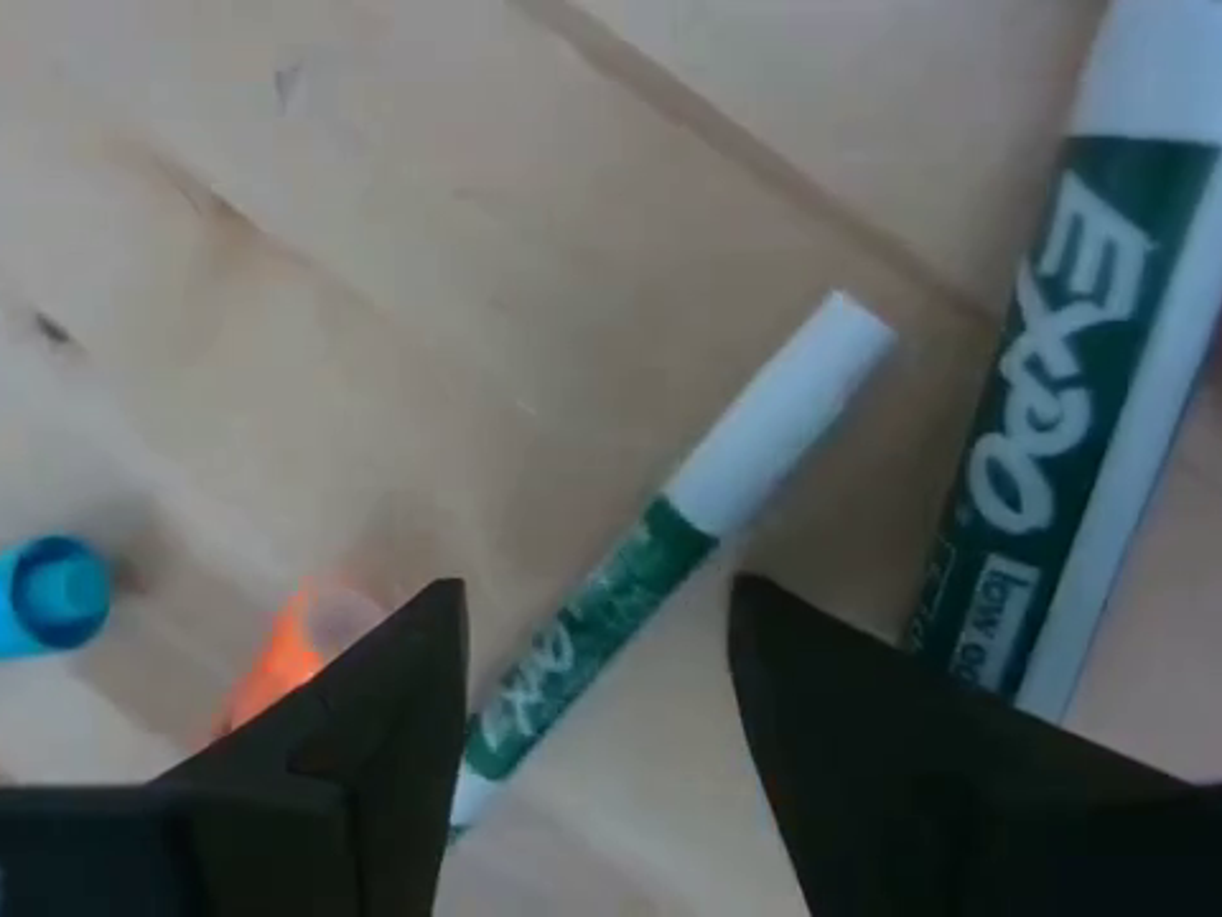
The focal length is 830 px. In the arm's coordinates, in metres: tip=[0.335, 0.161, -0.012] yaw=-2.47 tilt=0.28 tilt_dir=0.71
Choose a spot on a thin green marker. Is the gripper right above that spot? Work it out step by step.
Thin green marker: pixel (785, 408)
Going straight down, the gripper lands at: (599, 605)
Offset right in the picture ≈ 0.020 m
Offset up in the picture ≈ 0.030 m
Picture right, in the arm's axes = (cos(yaw), sin(yaw)) = (cos(-2.47), sin(-2.47)) = (-0.783, -0.622)
Picture up, in the arm's axes = (-sin(yaw), cos(yaw)) = (0.622, -0.783)
Move = offset right · picture right + offset up · picture up = 0.020 · (-0.783, -0.622) + 0.030 · (0.622, -0.783) = (0.003, -0.036) m
Goal = tip + move = (0.335, 0.161) + (0.003, -0.036) = (0.338, 0.125) m
Length of the move = √(0.003² + (-0.036)²) = 0.036 m
Lined up (within 0.02 m)? 0.036 ≥ 0.02, so no
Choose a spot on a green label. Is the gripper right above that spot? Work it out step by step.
Green label: pixel (1095, 268)
Going straight down, the gripper lands at: (599, 605)
Offset right in the picture ≈ 0.043 m
Offset up in the picture ≈ 0.048 m
Picture right, in the arm's axes = (cos(yaw), sin(yaw)) = (cos(-2.47), sin(-2.47)) = (-0.783, -0.622)
Picture up, in the arm's axes = (-sin(yaw), cos(yaw)) = (0.622, -0.783)
Move = offset right · picture right + offset up · picture up = 0.043 · (-0.783, -0.622) + 0.048 · (0.622, -0.783) = (-0.004, -0.064) m
Goal = tip + move = (0.335, 0.161) + (-0.004, -0.064) = (0.331, 0.097) m
Length of the move = √((-0.004)² + (-0.064)²) = 0.064 m
Lined up (within 0.02 m)? 0.064 ≥ 0.02, so no
